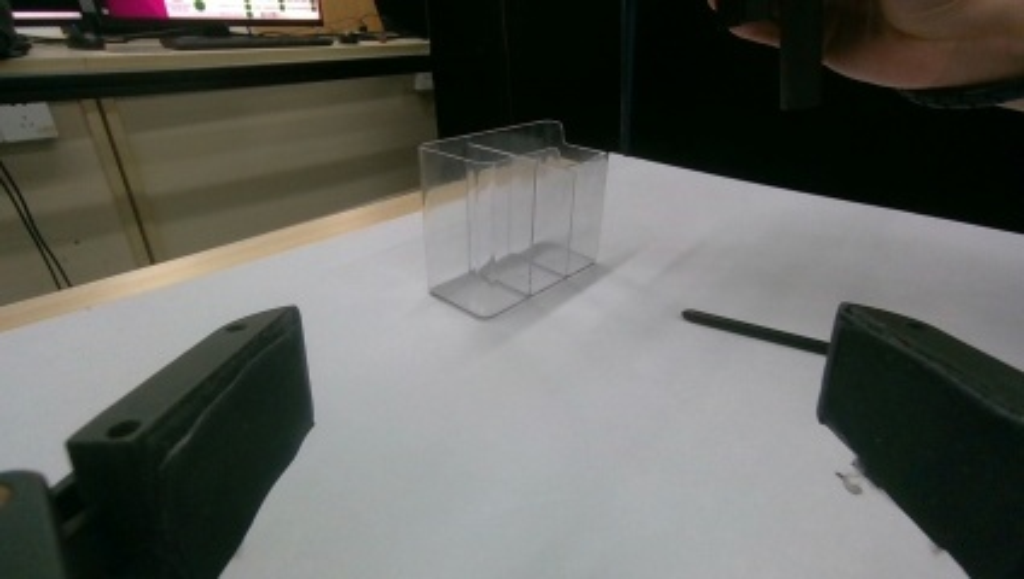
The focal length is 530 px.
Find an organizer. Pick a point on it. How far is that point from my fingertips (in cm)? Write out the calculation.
Where the fingertips would meet: pixel (557, 324), depth: about 11.4 cm
Organizer: pixel (513, 184), depth: about 30.5 cm
Forward = object depth - fingertip depth = 30.5 - 11.4 = 19.1 cm
Right of the fingertips: about -0.9 cm
Down from the fingertips: about -6.9 cm
Straight-line distance = sqrt(forward^2 + right^2 + down^2) = sqrt(19.1^2 + (-0.9)^2 + (-6.9)^2) = 20.3 cm
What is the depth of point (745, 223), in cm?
49.0
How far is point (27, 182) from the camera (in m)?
1.099
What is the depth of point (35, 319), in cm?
35.9
